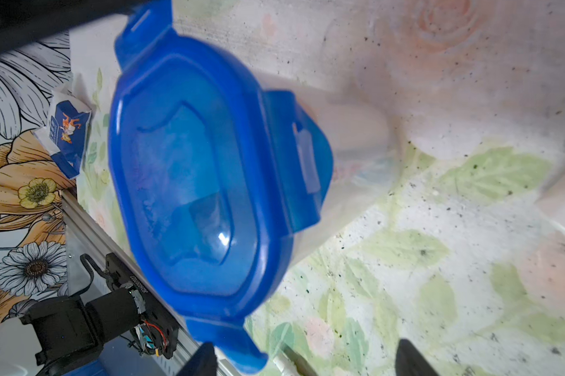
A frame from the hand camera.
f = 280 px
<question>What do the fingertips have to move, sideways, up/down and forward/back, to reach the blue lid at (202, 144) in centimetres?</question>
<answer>2.9 cm left, then 6.4 cm up, then 1.3 cm forward</answer>
